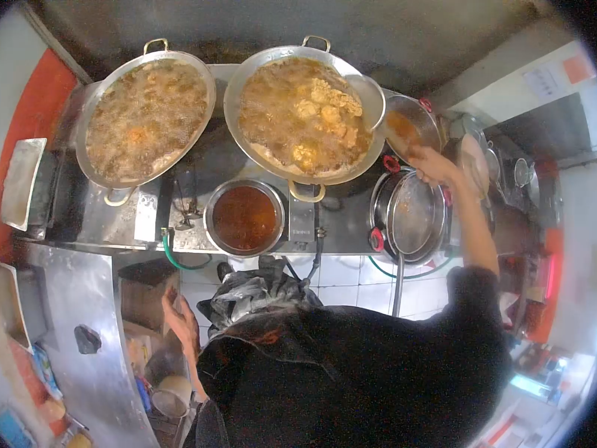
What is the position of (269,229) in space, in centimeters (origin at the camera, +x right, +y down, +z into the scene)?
(-9.7, 1.8, 75.7)

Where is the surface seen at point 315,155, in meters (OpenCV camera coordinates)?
(0.048, -0.185, 0.605)

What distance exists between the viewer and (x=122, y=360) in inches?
18.76

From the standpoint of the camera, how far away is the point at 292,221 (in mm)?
751

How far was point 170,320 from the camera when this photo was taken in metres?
0.443

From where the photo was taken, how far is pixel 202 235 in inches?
29.30

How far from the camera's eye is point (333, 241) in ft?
2.704

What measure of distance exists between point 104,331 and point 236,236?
22.50 inches

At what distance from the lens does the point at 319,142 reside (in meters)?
0.607

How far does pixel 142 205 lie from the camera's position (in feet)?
2.095

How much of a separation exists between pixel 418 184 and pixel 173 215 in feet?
3.102

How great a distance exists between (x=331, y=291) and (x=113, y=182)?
146.3 cm

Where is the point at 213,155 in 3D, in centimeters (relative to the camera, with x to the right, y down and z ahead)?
(-31.7, -25.8, 79.4)

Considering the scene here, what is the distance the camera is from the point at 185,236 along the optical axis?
72.6 cm

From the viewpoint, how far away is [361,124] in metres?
0.640

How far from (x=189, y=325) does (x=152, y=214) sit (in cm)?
40.7
